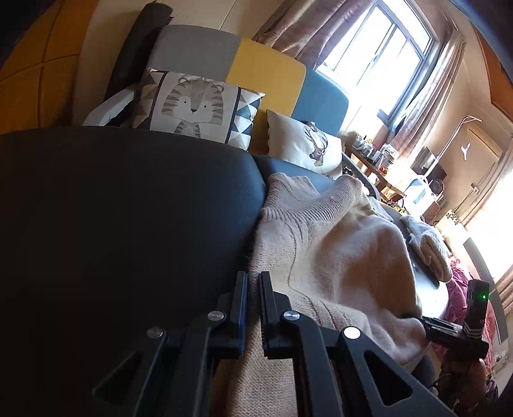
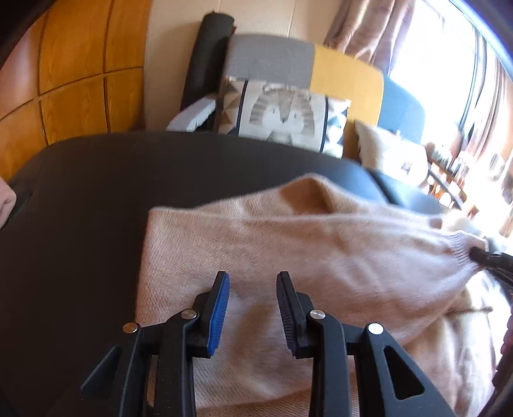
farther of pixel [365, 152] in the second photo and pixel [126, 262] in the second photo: Pixel [365, 152] in the second photo
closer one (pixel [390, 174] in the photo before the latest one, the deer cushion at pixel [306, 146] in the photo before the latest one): The deer cushion at pixel [306, 146] in the photo before the latest one
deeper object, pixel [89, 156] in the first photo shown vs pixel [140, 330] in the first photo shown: Pixel [89, 156] in the first photo shown
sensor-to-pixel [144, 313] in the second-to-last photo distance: 15.1 cm
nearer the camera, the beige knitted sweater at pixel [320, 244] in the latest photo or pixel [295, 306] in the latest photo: Pixel [295, 306] in the latest photo
